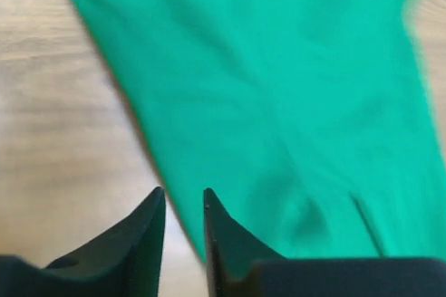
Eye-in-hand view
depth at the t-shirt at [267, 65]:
241 millimeters
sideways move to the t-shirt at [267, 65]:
right by 54 millimeters
